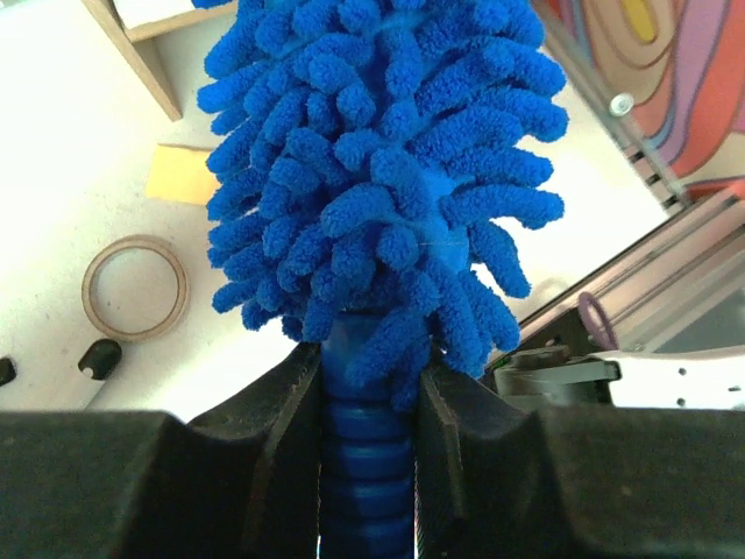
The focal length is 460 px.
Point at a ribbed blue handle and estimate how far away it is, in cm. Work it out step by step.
Pixel: (368, 439)
Opposite edges: (323, 436), (412, 436)
Size in the image = 412 − 323 = 89 px
True size ≈ 2.1 cm
Distance from the camera = focal length × true size / size in the image = 460 × 2.1 / 89 = 10.9 cm
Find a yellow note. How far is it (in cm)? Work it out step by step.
Pixel: (182, 177)
Opposite edges: (180, 202), (187, 148)
Size in the image = √((187 − 180)² + (202 − 148)²) = 54 px
True size ≈ 5.3 cm
Distance from the camera = focal length × true size / size in the image = 460 × 5.3 / 54 = 45.1 cm
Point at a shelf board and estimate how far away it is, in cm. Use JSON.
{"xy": [146, 32], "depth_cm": 32.6}
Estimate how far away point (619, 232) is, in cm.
45.9
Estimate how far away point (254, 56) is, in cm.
11.9
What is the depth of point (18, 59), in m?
0.440
